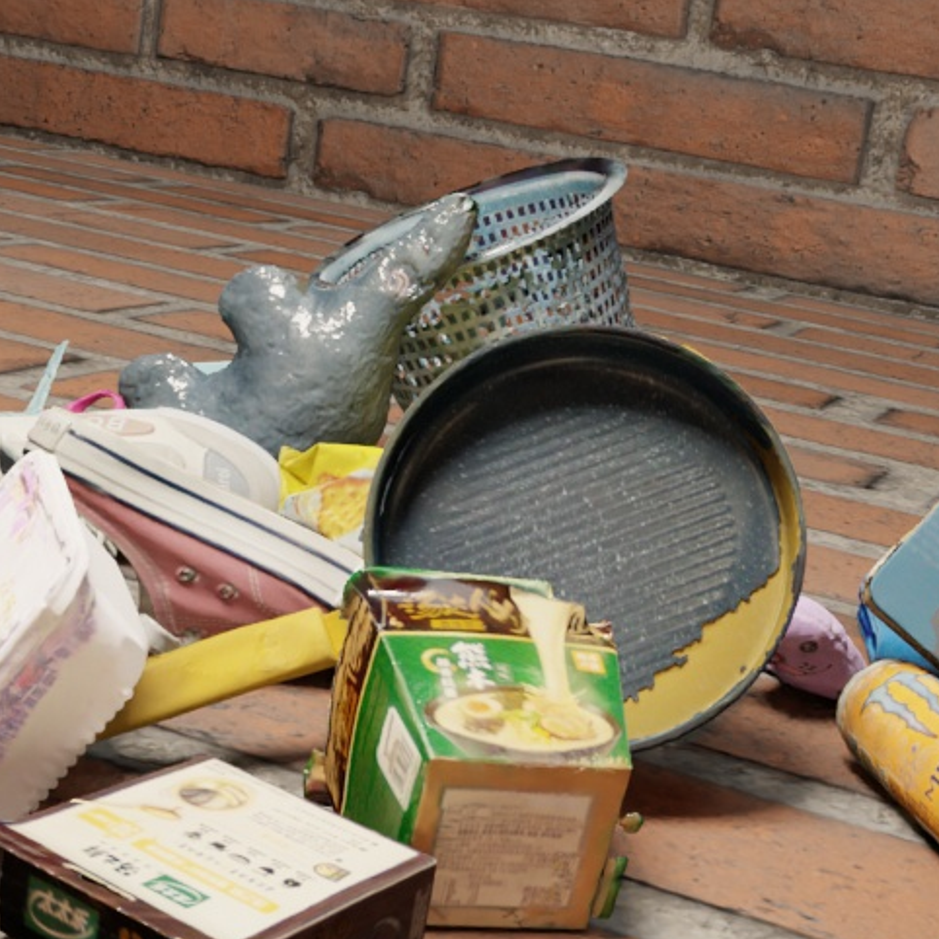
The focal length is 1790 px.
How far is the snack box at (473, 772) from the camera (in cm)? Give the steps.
Edge pixels: (473, 575), (473, 928)
True size ≈ 13.8 cm
Size in the image = 928 - 575 = 353 px
Distance = focal length * true size / size in the image = 1790 * 13.8 / 353 = 70.0 cm
